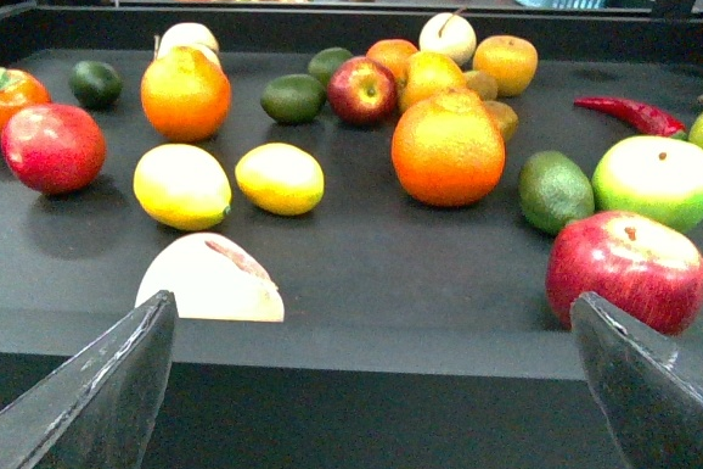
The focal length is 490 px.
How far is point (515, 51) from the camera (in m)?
0.666
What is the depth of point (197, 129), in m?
0.531
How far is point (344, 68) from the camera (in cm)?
58.2
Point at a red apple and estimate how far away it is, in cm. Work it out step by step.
Location: (55, 146)
Edges: (39, 105), (69, 193)
Size in pixels = sqrt((69 - 39)^2 + (193 - 105)^2) = 93 px
Actual size ≈ 8.2 cm
Distance = focal length * actual size / size in pixels = 490 * 8.2 / 93 = 43.2 cm
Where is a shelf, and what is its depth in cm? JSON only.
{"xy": [427, 268], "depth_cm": 36.8}
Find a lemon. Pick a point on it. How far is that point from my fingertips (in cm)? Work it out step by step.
Where the fingertips would meet: at (369, 309), depth ≈ 10.0 cm
Lemon: at (183, 184), depth ≈ 37.9 cm
Ahead = object depth - fingertip depth = 37.9 - 10.0 = 27.9 cm
Right of the fingertips ≈ -12.4 cm
Down from the fingertips ≈ -3.5 cm
Distance = sqrt(ahead^2 + right^2 + down^2) = sqrt(27.9^2 + (-12.4)^2 + (-3.5)^2) = 30.7 cm
